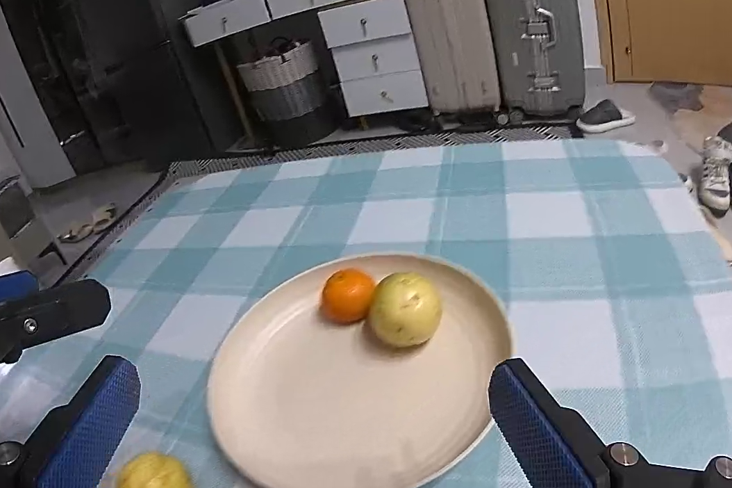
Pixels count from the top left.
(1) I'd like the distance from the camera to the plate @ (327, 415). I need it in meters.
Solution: ~0.25 meters
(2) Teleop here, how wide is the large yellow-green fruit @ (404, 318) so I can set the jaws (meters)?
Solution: ~0.04 meters
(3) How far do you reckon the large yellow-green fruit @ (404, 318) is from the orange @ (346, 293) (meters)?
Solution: ~0.06 meters
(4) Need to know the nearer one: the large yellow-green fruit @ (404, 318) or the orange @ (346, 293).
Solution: The large yellow-green fruit
